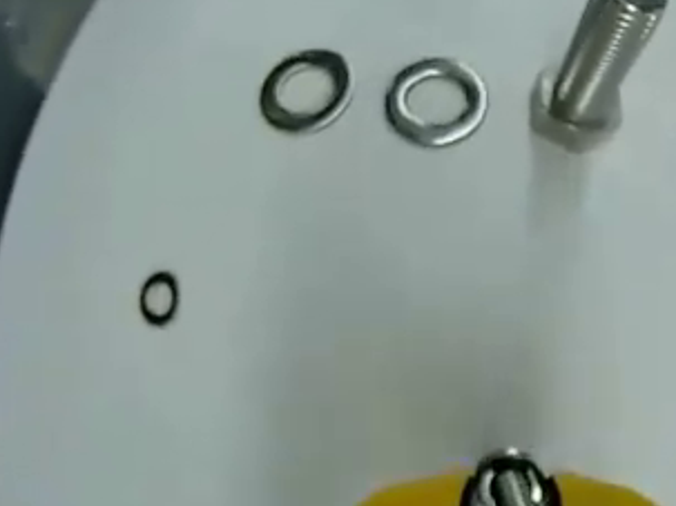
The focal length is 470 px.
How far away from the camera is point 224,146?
173 millimetres

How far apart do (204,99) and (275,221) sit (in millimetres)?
65

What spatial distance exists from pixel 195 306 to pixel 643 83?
18.4cm

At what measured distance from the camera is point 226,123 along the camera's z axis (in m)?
0.176

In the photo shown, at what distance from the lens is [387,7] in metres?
0.175

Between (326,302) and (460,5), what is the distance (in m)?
0.126

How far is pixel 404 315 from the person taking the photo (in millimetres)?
144

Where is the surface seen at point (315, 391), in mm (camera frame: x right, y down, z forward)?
(-8, 43, 145)

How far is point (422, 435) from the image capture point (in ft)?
0.441

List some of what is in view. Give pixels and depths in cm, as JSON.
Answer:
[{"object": "large washers", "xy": [304, 90], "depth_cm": 17.2}, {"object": "small bolt", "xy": [516, 498], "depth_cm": 11.2}, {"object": "large bolt", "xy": [594, 59], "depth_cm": 10.8}]

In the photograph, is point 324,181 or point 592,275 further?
point 324,181

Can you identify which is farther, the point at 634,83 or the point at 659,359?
the point at 634,83

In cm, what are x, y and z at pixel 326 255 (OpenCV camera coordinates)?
(-0.4, 0.1, 15.4)

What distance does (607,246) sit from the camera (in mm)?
134

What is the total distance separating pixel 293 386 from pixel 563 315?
8.8cm

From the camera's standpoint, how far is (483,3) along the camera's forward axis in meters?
0.166

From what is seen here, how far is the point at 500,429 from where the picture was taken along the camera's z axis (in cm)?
12.9
